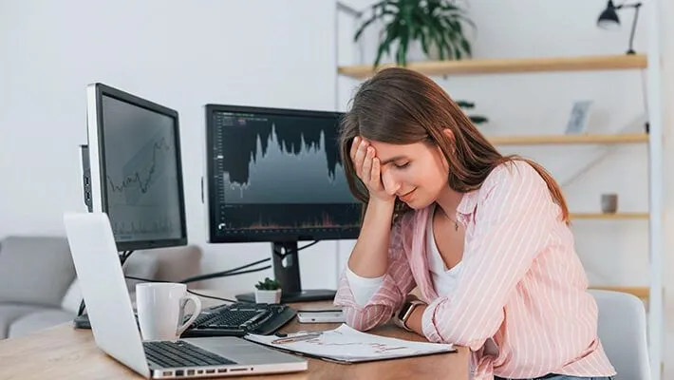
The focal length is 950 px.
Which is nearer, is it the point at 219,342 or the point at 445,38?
the point at 219,342

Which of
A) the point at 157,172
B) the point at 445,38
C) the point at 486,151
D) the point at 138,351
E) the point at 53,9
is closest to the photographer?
the point at 138,351

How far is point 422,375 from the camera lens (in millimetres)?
1239

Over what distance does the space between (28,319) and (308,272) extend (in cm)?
125

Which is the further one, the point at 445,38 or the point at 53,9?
the point at 53,9

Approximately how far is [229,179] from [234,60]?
7.61 feet

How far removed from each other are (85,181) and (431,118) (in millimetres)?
643

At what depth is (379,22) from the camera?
4.35m

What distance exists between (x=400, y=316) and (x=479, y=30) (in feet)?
8.96

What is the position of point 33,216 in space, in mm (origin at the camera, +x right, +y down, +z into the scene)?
(-1574, 135, 4930)

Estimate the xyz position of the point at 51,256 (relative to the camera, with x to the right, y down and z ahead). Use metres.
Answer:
(-1.35, 0.32, 4.48)

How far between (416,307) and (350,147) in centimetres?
31

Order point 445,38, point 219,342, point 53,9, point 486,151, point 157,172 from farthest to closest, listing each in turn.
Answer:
point 53,9
point 445,38
point 157,172
point 486,151
point 219,342

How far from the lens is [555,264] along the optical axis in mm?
1602

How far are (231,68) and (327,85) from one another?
1.63 feet

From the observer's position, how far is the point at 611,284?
403 centimetres

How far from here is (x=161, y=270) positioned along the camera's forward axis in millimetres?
4164

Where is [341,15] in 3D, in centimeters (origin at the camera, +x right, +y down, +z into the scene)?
(2, -80, 434)

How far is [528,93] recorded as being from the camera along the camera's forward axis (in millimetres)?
4137

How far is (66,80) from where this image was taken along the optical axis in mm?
4812

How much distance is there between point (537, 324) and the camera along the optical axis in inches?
62.4

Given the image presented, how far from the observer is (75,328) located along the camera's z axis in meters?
1.70

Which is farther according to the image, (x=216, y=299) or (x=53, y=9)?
(x=53, y=9)
